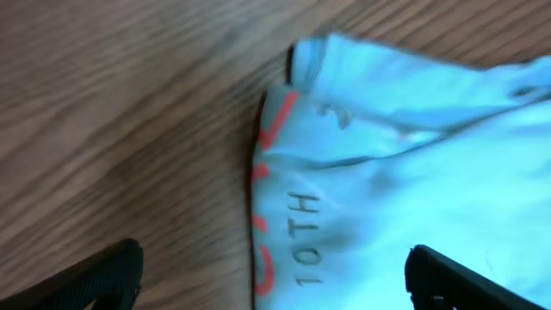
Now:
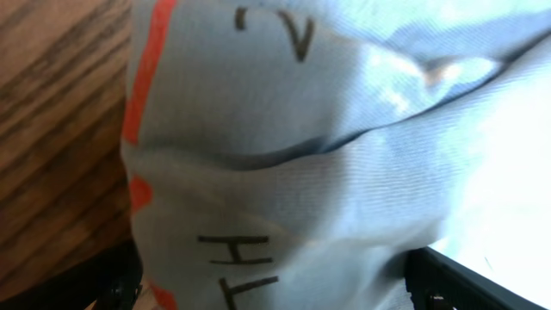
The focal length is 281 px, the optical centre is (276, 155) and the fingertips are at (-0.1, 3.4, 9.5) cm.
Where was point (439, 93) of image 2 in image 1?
[406, 146]
